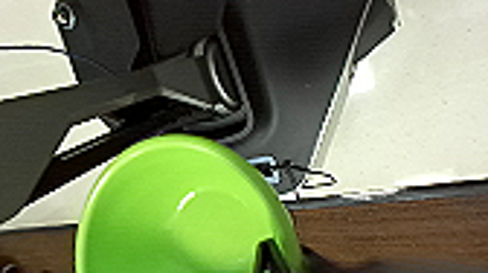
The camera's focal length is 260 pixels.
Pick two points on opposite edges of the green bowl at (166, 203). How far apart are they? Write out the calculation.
Real size ~ 13.1 cm
Opposite edges: (85, 203), (283, 203)
Apparent size = 283 - 85 = 198 px
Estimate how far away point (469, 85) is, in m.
0.596
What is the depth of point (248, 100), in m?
0.422
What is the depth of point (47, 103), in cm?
19.8
